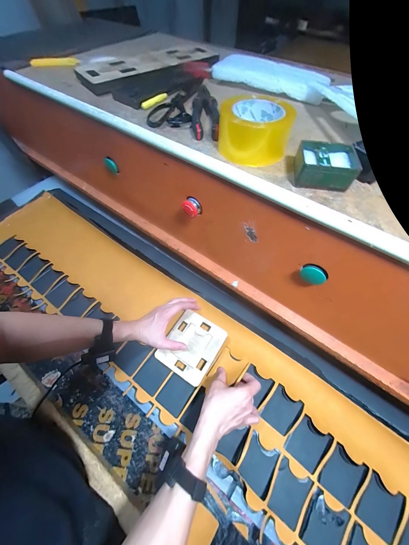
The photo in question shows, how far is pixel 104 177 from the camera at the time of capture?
68.8cm

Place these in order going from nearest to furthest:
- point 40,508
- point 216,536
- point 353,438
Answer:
point 40,508
point 216,536
point 353,438

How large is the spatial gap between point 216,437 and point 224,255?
359 mm

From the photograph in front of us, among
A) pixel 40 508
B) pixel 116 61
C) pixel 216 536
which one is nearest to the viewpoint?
pixel 40 508

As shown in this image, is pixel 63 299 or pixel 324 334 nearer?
pixel 324 334

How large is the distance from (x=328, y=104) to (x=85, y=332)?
28.27 inches

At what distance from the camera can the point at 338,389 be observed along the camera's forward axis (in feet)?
1.550

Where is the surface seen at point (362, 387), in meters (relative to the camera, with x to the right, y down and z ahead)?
(0.368, 0.266, 0.482)

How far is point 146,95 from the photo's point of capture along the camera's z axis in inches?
17.08

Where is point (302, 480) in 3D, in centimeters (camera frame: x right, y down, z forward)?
(19.2, 40.9, 40.7)

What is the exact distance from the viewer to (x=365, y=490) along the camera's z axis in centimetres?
39.5

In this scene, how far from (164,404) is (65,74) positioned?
0.817 m

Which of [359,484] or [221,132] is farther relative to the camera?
[359,484]

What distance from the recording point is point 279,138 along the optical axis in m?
0.323

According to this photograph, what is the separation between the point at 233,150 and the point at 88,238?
58.2 centimetres

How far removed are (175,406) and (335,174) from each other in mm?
529

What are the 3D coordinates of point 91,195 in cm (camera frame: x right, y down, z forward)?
(-37.3, -25.5, 68.6)

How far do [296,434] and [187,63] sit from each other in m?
0.932

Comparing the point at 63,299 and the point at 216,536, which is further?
the point at 63,299

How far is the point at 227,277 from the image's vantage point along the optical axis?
525 millimetres

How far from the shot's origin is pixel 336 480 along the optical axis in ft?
1.322

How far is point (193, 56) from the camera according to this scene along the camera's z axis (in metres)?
0.567

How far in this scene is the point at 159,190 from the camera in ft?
1.613
